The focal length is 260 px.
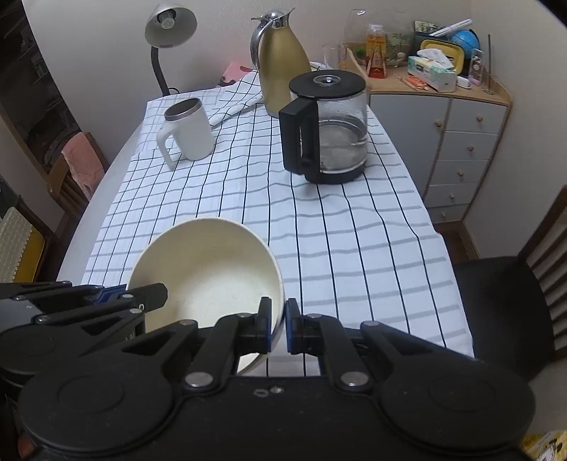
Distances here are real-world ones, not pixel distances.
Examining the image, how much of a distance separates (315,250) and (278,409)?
36.3cm

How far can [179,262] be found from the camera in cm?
18.9

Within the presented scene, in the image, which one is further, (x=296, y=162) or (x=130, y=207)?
(x=130, y=207)

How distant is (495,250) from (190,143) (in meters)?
1.254

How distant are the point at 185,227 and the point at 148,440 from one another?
0.155m

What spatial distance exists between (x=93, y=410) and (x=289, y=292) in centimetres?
34.6

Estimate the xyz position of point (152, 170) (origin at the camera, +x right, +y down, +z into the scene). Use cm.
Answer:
(-33.0, -18.5, 61.9)

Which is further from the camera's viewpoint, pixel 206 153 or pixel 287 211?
pixel 206 153

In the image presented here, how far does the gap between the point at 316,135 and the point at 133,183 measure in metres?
0.487

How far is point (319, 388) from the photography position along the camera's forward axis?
5.5 cm

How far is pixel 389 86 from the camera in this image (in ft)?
2.158

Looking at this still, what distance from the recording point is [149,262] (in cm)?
17.4

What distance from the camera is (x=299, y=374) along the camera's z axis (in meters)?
0.311

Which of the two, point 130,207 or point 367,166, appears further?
point 130,207

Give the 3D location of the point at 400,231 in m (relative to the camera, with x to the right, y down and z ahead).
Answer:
(0.197, -0.017, 0.393)

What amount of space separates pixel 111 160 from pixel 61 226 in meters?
1.182

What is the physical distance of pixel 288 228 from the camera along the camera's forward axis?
1.431 feet

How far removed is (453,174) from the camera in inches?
35.39

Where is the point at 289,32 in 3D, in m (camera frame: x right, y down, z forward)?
(0.027, -0.498, 0.484)

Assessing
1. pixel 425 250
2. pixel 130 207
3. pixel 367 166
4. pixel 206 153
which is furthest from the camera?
pixel 206 153

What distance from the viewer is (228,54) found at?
2.729ft

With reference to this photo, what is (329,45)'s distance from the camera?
2.432 ft

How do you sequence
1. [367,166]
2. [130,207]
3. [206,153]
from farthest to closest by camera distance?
[206,153], [130,207], [367,166]
